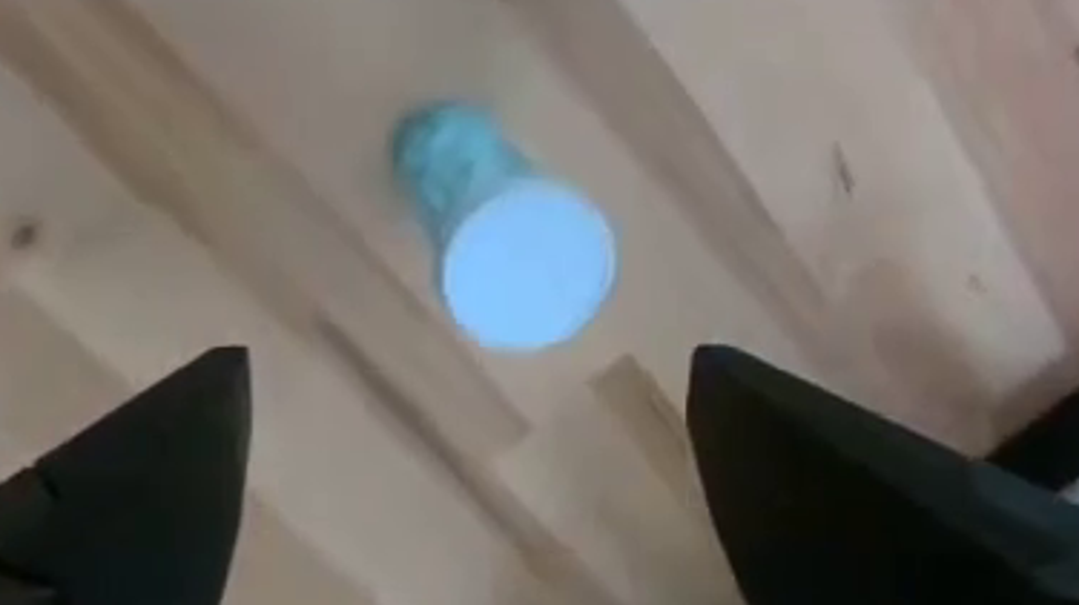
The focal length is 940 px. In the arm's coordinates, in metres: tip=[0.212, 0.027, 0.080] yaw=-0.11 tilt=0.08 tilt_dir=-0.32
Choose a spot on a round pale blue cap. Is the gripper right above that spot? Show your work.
Round pale blue cap: at (529, 259)
Going straight down, the gripper lands at: (464, 284)
Error right in the image ≈ 0.010 m
Error up in the image ≈ 0.003 m
Image right, in the arm's axes = (cos(yaw), sin(yaw)) = (cos(-0.11), sin(-0.11)) = (0.994, -0.110)
Image up, in the arm's axes = (-sin(yaw), cos(yaw)) = (0.110, 0.994)
Move = error right × image right + error up × image up = 0.010 × (0.994, -0.110) + 0.003 × (0.110, 0.994) = (0.010, 0.002) m
Goal = tip + move = (0.212, 0.027) + (0.010, 0.002) = (0.222, 0.029) m
Length of the move = √(0.010² + 0.002²) = 0.010 m
Lined up (within 0.02 m)? 0.010 < 0.02, so yes
